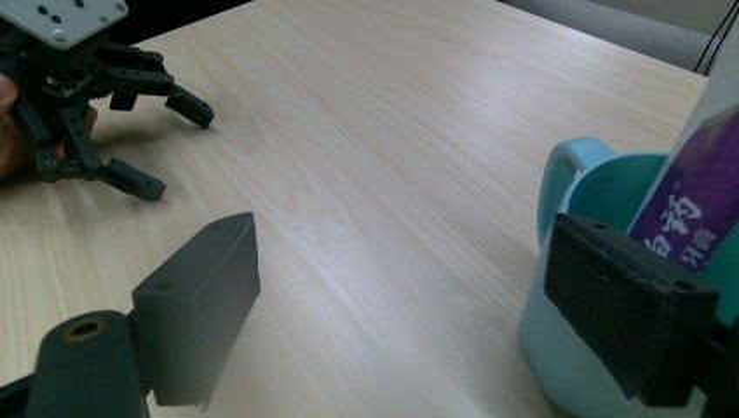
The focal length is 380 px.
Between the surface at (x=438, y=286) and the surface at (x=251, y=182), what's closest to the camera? The surface at (x=438, y=286) sits closer.
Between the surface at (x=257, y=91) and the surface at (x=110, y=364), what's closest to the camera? The surface at (x=110, y=364) sits closer.
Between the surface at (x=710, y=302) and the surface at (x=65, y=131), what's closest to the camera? The surface at (x=710, y=302) sits closer.
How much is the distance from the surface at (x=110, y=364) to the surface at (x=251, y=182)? The distance is about 25.7 cm.
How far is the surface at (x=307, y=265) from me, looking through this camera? Approximately 24.6 cm.
